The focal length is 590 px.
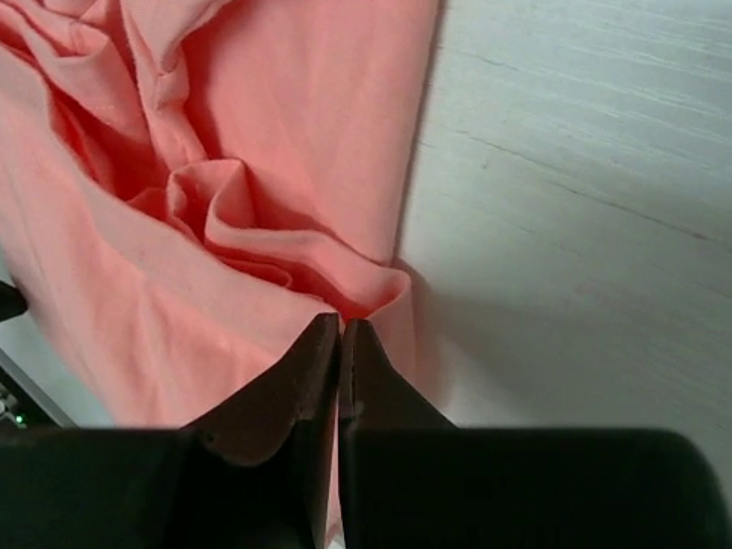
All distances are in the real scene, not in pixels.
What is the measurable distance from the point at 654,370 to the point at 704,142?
0.050 metres

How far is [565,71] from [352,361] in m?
0.067

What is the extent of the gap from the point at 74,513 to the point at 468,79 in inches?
4.39

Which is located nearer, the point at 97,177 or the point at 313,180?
the point at 313,180

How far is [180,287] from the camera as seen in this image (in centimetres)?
18.9

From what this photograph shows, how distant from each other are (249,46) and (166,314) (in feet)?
0.326

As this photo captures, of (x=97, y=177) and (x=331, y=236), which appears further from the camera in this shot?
(x=97, y=177)

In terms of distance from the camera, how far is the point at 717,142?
98 millimetres

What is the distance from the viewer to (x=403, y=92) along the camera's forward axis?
0.127 m

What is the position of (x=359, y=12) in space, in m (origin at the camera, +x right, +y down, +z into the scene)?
(-0.001, -0.055, 0.122)

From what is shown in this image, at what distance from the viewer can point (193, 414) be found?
0.681 feet

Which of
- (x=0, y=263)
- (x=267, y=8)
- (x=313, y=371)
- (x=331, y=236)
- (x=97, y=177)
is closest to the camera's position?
(x=313, y=371)

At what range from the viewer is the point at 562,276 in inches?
5.11

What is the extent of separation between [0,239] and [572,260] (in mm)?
286

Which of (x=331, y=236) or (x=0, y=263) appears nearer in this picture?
(x=331, y=236)

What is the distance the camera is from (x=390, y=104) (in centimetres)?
13.0

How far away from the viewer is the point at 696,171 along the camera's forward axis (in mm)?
102

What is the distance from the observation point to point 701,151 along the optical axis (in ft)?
0.330

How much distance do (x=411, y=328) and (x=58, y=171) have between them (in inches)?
5.78

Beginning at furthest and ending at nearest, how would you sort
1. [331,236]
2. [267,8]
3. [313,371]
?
1. [331,236]
2. [267,8]
3. [313,371]

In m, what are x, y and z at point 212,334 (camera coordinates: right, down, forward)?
(-0.050, 0.019, 0.193)

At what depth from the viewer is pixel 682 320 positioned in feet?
0.381

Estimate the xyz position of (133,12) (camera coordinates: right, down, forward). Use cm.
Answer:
(-6.0, -6.7, 15.0)
